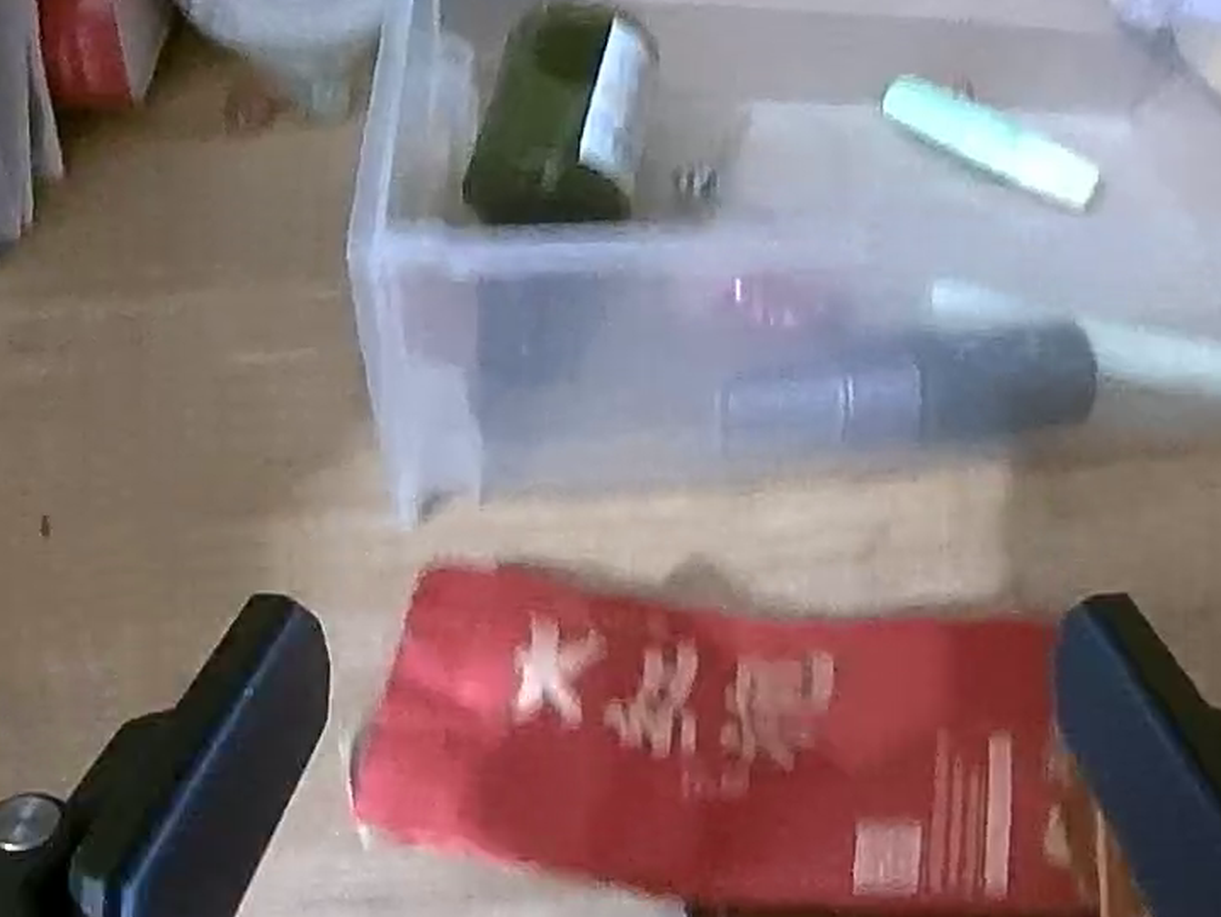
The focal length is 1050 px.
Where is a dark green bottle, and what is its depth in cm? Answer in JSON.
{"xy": [565, 114], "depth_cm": 23.9}
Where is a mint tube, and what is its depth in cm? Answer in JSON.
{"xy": [990, 143], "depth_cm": 31.1}
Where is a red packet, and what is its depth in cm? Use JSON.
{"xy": [726, 761], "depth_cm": 16.8}
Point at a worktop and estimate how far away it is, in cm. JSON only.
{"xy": [12, 591], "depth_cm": 18.5}
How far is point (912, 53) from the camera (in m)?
0.331
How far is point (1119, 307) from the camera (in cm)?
20.2
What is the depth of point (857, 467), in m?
0.234
